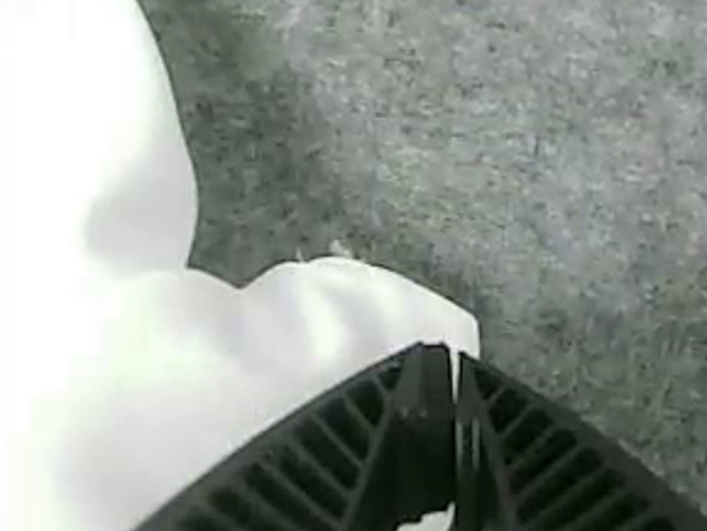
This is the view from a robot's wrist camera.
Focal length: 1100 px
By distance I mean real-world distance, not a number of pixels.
Query: What distance separates point 338,55 from point 72,211?
Result: about 4.6 cm
Query: Tell me the distance from the camera to point 588,37.
Result: about 17.1 cm
Query: what is distance of point 338,55 to the camera
Result: about 17.5 cm
Query: If I'm looking through this camera, how far away is point 314,417?
Result: about 11.5 cm
Query: Estimate depth: point 480,221.
Result: about 16.6 cm
Query: What's the depth of point 72,211 in this frame?
Result: about 16.0 cm
